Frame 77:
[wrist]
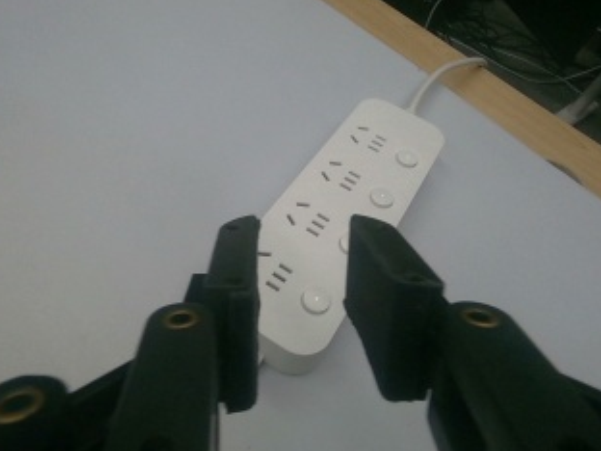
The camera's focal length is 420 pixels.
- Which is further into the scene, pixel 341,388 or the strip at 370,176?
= strip at 370,176
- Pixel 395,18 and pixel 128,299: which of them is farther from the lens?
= pixel 395,18
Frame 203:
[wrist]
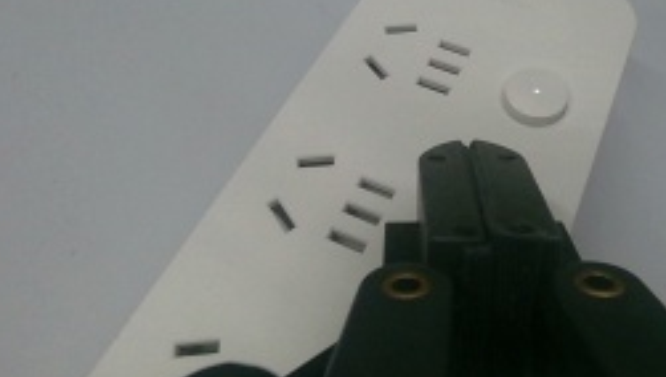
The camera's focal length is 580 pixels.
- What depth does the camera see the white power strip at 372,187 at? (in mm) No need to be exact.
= 117
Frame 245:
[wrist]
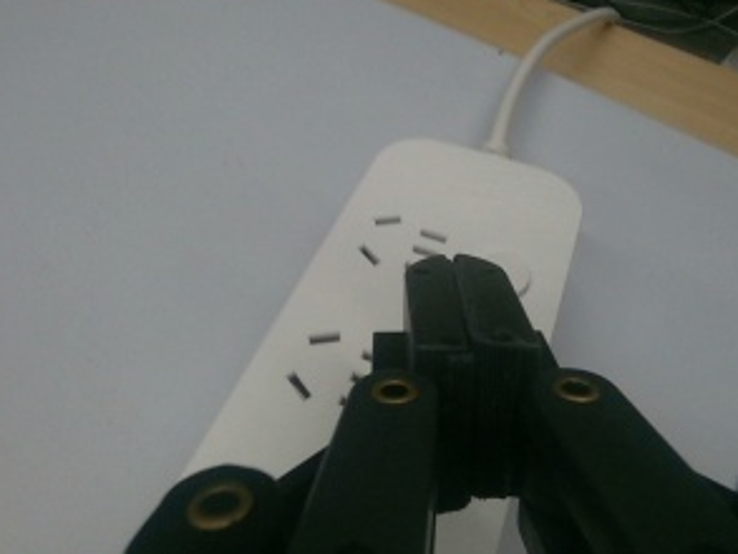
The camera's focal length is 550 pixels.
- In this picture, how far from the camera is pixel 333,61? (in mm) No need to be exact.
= 261
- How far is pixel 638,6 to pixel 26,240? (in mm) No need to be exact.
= 1833
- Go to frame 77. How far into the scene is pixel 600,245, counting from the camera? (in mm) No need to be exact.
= 325
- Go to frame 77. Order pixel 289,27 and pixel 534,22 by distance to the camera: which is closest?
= pixel 289,27
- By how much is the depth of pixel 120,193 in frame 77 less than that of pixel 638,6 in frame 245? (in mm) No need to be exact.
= 1307
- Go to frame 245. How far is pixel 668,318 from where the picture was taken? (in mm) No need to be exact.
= 177
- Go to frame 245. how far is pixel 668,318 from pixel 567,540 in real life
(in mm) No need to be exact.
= 138
